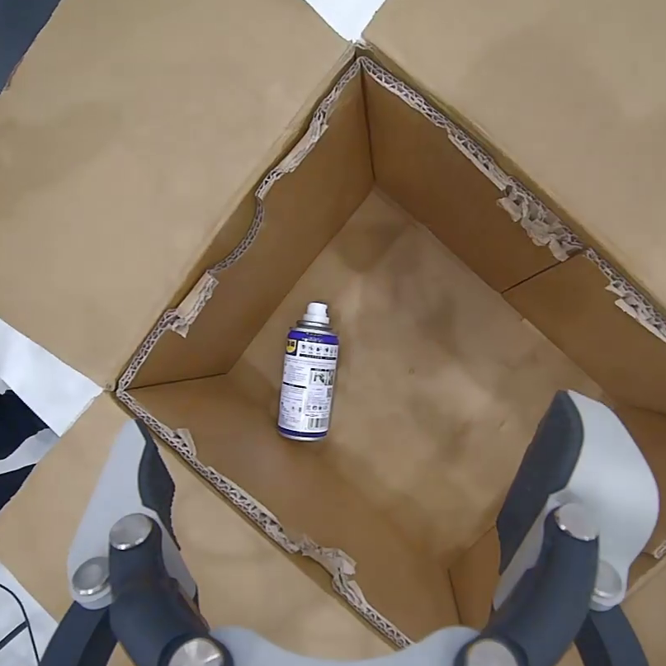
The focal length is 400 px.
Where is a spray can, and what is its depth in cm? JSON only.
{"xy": [305, 373], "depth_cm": 32.8}
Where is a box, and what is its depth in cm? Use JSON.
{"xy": [309, 239], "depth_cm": 31.8}
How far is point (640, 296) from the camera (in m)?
0.199
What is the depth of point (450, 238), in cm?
32.4
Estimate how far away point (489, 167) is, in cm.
20.2
